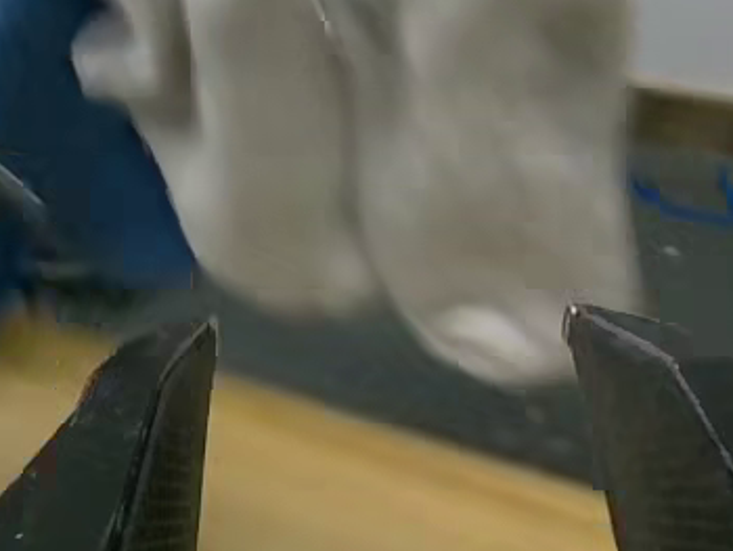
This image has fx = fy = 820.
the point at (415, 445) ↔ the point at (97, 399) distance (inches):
9.1
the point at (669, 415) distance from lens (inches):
3.1
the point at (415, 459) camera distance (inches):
11.6
